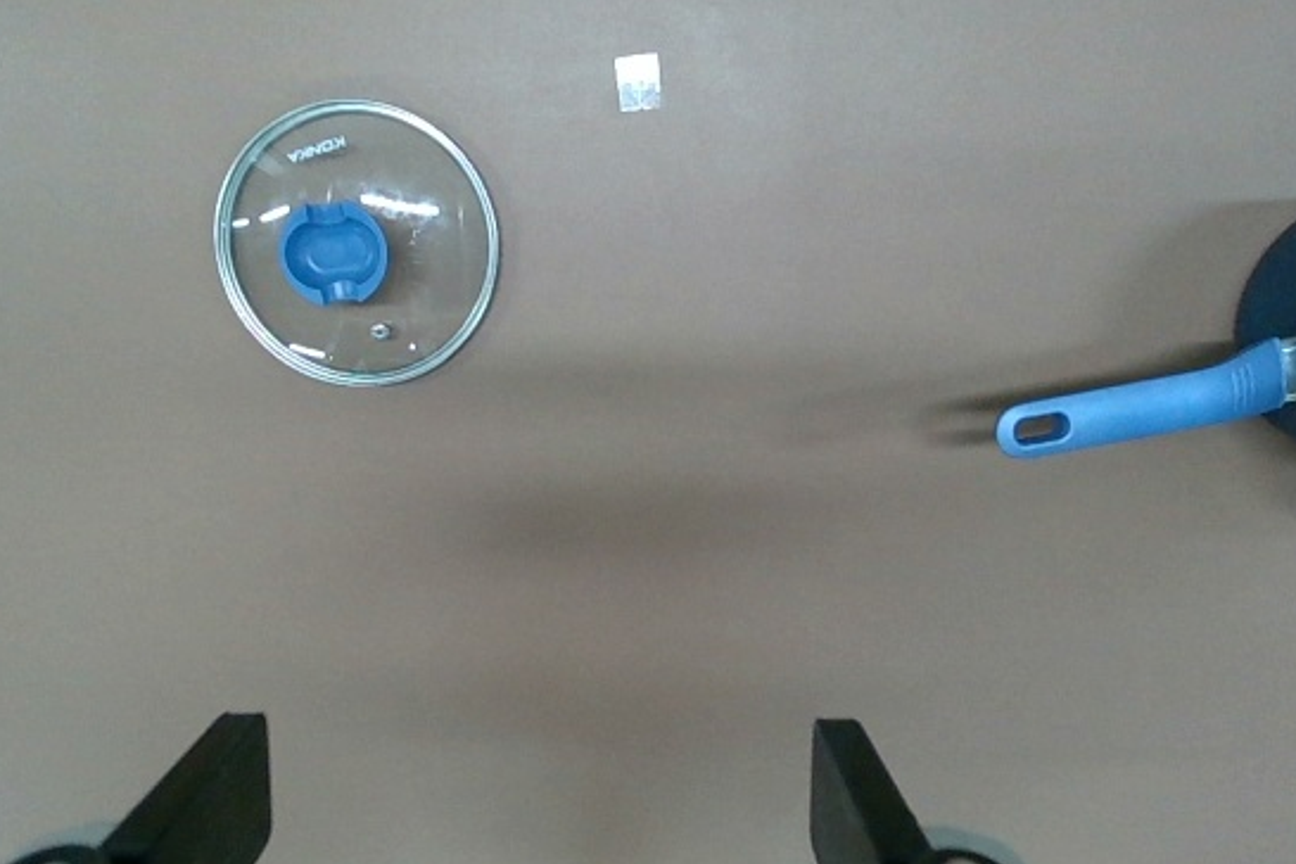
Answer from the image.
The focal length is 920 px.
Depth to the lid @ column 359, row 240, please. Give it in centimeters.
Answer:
It's roughly 50.3 centimeters from the lens.
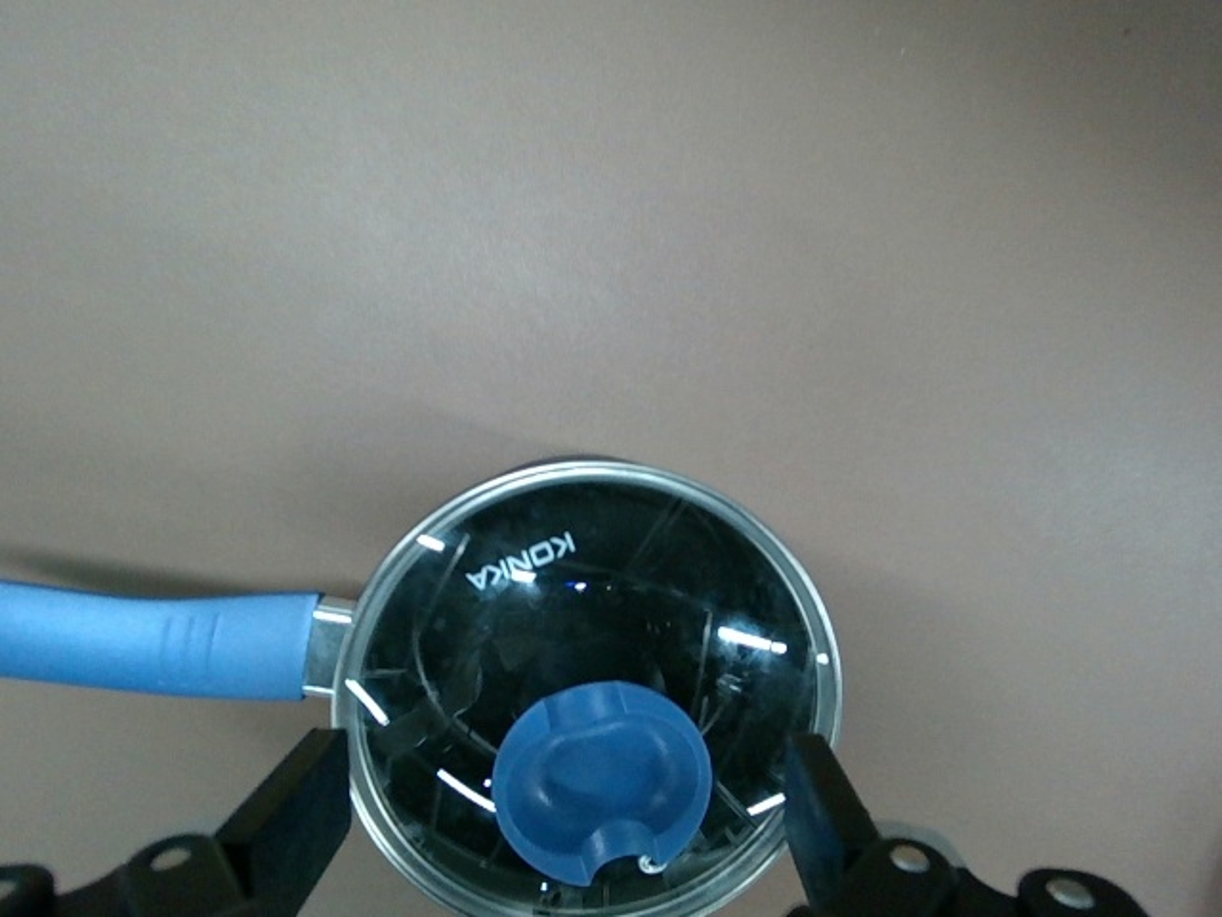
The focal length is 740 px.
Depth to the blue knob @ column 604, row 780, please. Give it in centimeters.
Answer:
It's roughly 20.4 centimeters from the lens.
